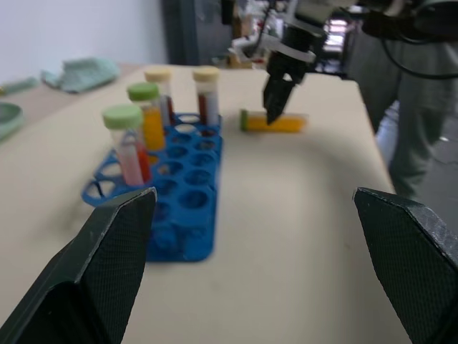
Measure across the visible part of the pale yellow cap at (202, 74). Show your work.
Physical span ≈ 3.2 cm
Edge pixels: (193, 74), (218, 74)
Apparent span = 218 - 193 = 25 px
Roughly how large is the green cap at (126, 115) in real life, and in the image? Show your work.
Physical span ≈ 3.2 cm
Edge pixels: (103, 119), (142, 114)
Apparent span = √((142 - 103)² + (119 - 114)²) = 39 px
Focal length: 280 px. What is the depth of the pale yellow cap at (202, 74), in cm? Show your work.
Depth = focal length · physical span / apparent span = 280 · 3.2 / 25 = 35.8 cm
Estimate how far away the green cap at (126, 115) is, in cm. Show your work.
Depth = focal length · physical span / apparent span = 280 · 3.2 / 39 = 23.0 cm
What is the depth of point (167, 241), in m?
0.26
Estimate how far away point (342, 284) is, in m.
0.23
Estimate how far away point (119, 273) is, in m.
0.07
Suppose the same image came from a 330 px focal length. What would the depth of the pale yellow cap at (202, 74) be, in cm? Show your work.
Depth = focal length · physical span / apparent span = 330 · 3.2 / 25 = 42.2 cm
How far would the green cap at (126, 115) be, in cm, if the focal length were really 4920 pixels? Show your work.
Depth = focal length · physical span / apparent span = 4920 · 3.2 / 39 = 403.7 cm
